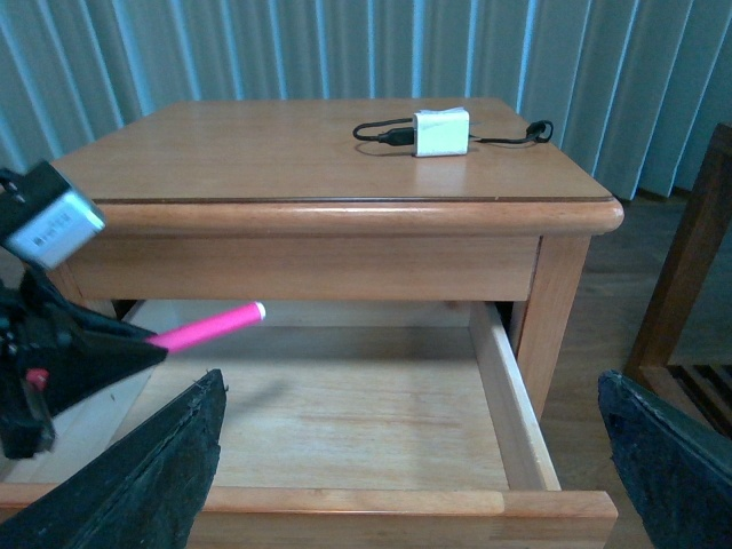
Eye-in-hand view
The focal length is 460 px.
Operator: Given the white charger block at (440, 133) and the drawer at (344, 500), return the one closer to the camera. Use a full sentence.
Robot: Of the two, the white charger block at (440, 133) and the drawer at (344, 500), the one nearest the camera is the drawer.
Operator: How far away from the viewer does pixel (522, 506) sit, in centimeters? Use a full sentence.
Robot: The range from the camera to pixel (522, 506) is 22.5 centimeters.
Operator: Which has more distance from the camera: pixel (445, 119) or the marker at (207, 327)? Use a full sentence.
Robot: In this photo, of the marker at (207, 327) and pixel (445, 119), the more distant one is pixel (445, 119).
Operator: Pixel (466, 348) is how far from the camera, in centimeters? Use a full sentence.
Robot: From where the picture was taken, pixel (466, 348) is about 48.0 centimeters away.
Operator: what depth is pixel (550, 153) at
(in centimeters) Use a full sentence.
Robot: Pixel (550, 153) is at a depth of 40.9 centimeters.
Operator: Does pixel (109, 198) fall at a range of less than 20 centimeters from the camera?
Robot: no
